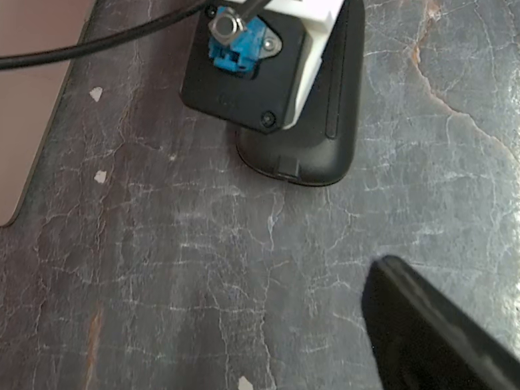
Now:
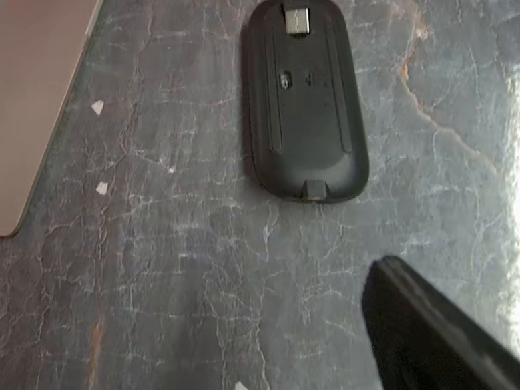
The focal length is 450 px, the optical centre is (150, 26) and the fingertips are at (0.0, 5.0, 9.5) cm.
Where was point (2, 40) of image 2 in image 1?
out of view
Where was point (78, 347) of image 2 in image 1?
[76, 340]
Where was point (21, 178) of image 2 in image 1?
[18, 166]
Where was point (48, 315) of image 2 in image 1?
[46, 307]
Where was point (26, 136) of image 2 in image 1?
[22, 123]
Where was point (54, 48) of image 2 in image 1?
[52, 34]
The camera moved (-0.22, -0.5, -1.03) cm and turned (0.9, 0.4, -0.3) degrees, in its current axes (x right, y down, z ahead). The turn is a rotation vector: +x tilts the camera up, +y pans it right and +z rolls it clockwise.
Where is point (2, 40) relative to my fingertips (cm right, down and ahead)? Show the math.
In image 1: out of view, so can't triangulate
Depth by eye ≈ 33.2 cm
Right of the camera = (x - centre x) * depth / focal length = (2 - 150) * 33.2 / 450 = -10.9 cm
Down from the camera = (y - centre y) * depth / focal length = (40 - 26) * 33.2 / 450 = 1.0 cm
From the fingertips = (right, down, depth) - fingertips = (-10.9, 1.0, 33.2) - (0.0, 5.0, 9.5) = (-10.9, -4.0, 23.7) cm
Between the fingers? no
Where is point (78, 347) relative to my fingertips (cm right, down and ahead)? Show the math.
In image 1: (76, 340)
Lens distortion: small
With the camera's turn undone = (76, 340) rotated by (-0.9, -0.4, 0.3) degrees = (70, 351)
Shift in x = 70 - 78 = -8 px, too small to triangulate
Depth by eye ≈ 23.3 cm
Right of the camera ≈ -3.7 cm
Down from the camera ≈ 15.6 cm
From the fingertips = (right, down, depth) - fingertips = (-3.7, 15.6, 23.3) - (0.0, 5.0, 9.5) = (-3.7, 10.6, 13.8) cm
Between the fingers? no
